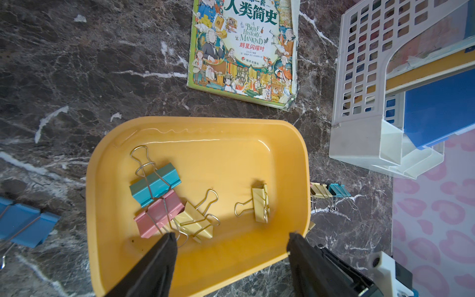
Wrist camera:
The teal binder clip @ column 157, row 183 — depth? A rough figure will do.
7 inches.
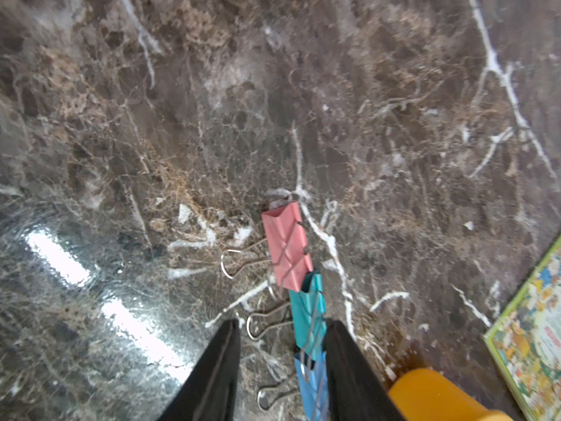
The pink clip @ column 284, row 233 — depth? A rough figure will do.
7 inches.
